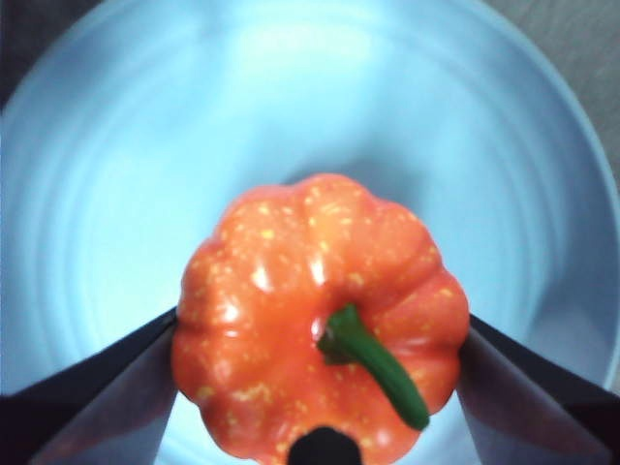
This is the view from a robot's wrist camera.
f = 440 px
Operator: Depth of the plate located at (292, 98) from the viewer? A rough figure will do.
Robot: 0.16 metres.
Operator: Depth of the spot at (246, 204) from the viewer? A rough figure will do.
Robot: 0.11 metres.
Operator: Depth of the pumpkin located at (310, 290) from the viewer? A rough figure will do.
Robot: 0.10 metres.
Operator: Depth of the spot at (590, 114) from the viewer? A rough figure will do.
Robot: 0.16 metres.
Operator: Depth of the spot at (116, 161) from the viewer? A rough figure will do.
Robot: 0.16 metres.
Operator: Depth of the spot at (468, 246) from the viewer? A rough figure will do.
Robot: 0.16 metres.
